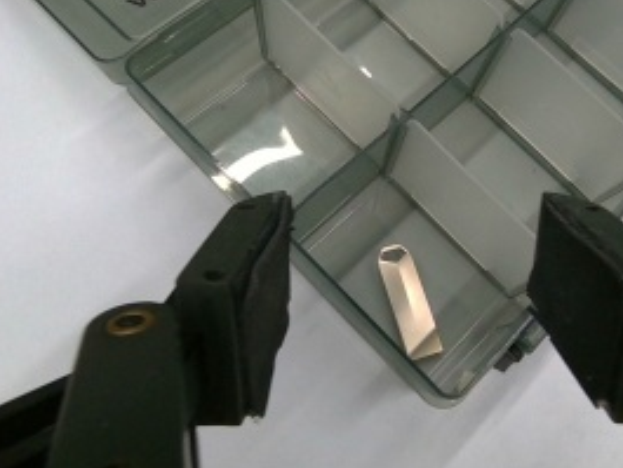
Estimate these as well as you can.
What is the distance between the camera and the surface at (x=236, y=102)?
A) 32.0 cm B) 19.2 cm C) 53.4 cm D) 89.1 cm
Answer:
B)
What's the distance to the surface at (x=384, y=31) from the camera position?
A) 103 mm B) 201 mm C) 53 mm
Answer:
B)
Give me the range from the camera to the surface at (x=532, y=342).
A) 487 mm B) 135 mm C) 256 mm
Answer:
B)
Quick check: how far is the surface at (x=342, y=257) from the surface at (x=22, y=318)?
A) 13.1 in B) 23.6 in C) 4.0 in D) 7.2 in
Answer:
C)
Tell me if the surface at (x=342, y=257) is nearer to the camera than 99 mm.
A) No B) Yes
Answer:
A)
